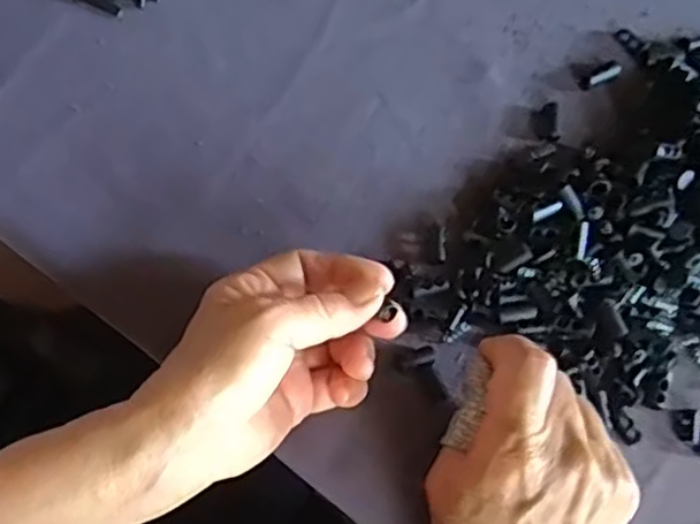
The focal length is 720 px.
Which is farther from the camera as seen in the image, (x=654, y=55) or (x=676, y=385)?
(x=654, y=55)

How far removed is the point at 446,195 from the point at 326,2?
0.415 feet

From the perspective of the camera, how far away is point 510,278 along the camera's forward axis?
1.223 feet

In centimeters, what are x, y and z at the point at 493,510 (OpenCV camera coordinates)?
(5.3, 9.8, 28.6)

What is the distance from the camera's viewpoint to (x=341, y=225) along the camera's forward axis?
373 mm

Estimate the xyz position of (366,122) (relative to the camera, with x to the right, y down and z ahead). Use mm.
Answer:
(3, -68, 398)

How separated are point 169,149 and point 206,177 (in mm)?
25

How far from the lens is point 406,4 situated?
429mm

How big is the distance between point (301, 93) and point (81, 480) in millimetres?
236

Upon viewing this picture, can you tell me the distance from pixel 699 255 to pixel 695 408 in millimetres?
72

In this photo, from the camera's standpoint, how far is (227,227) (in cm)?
36.5

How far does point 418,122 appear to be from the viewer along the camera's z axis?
40.3 cm

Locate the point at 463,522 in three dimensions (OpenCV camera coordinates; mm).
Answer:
(43, 105, 292)

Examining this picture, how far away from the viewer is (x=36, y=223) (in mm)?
346

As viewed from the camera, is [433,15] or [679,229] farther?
[433,15]

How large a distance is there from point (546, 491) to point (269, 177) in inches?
7.75

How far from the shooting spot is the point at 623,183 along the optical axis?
390 millimetres

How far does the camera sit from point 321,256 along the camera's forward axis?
12.83 inches

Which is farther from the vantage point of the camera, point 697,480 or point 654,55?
point 654,55

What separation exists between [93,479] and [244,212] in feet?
0.538

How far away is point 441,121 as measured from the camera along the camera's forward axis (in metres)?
0.406
